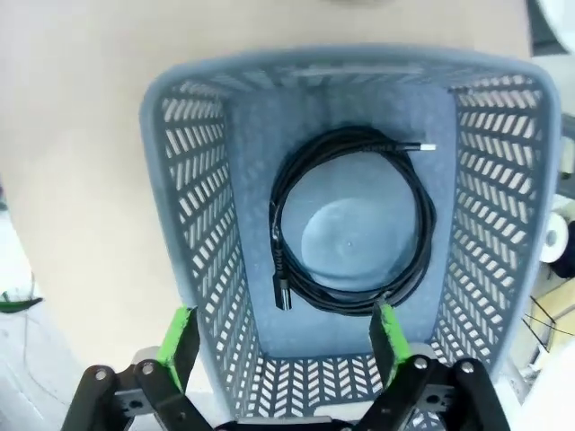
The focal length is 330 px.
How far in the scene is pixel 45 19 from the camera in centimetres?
21.8

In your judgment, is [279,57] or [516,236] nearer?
[279,57]

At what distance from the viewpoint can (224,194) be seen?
0.838 ft

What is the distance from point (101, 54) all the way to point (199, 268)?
22.1cm

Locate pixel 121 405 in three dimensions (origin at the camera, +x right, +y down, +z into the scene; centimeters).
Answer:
(-5.4, 5.9, 8.4)

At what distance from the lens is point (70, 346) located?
385 mm

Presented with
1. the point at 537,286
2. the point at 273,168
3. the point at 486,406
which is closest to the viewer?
the point at 486,406

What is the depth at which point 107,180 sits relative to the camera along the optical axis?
286 millimetres

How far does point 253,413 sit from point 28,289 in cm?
54.2

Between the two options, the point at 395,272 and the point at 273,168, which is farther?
the point at 395,272

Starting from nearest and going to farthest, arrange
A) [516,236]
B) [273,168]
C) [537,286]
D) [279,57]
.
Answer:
[279,57] < [516,236] < [273,168] < [537,286]

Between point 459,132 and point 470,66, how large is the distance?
0.128m

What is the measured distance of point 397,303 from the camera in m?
0.316

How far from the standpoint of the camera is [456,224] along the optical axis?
0.914 feet

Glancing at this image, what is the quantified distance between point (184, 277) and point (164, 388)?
9.8cm

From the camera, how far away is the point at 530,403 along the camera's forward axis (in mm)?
439

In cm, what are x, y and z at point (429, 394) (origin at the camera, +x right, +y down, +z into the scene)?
(4.4, 5.4, 8.5)

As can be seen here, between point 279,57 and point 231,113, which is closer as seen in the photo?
point 279,57

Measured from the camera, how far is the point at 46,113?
259 mm

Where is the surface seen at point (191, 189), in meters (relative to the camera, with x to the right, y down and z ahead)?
(-0.057, -0.019, 0.188)

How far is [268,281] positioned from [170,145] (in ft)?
0.630

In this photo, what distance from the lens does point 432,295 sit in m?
0.325

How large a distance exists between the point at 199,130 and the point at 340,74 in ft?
0.323
